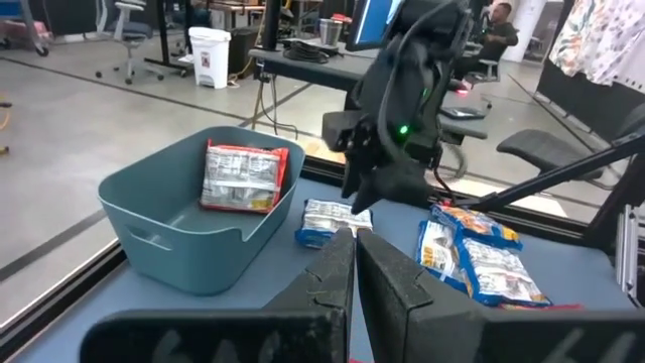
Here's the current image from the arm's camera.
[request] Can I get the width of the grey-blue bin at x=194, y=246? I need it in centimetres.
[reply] About 27.4 cm, judging by the image.
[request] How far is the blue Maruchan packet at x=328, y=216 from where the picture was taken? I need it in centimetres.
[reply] It's roughly 53.9 cm from the lens.
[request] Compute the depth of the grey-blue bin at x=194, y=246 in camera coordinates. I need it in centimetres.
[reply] 34.6 cm.
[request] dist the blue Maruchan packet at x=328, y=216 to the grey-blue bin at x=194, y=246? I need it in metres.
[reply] Around 0.241 m.
